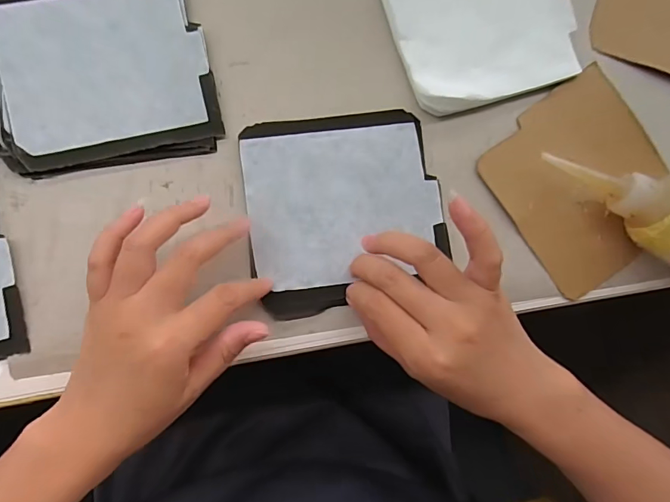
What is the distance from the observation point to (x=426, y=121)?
1.066 ft

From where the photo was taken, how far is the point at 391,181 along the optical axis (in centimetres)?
31.1

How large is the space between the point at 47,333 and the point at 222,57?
22.4cm

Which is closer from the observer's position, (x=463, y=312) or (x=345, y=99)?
(x=463, y=312)

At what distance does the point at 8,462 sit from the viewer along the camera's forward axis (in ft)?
0.786

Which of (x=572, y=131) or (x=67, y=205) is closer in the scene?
(x=67, y=205)

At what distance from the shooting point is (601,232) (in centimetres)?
33.4

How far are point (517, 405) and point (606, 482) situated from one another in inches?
3.25

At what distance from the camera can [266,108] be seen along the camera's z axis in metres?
0.310

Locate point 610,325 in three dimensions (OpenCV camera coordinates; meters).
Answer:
(0.342, 0.091, 0.567)

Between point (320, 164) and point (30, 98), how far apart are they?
198 mm

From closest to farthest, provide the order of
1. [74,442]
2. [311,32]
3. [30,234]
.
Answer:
[74,442], [30,234], [311,32]

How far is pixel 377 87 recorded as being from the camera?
31.6 centimetres

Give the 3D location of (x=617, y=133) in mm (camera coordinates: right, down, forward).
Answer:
(212, -89, 341)

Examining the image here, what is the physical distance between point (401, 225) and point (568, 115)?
0.514ft

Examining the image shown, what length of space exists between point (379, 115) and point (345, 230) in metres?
0.087

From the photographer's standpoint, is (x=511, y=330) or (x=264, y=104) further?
(x=264, y=104)

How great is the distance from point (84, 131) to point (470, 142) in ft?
0.895

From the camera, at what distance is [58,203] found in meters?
0.287

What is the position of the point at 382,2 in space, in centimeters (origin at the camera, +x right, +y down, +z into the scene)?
(3.5, -18.4, 32.2)

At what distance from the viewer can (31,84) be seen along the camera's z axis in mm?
279

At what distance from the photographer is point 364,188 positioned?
31.0cm

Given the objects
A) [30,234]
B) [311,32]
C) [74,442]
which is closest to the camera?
[74,442]
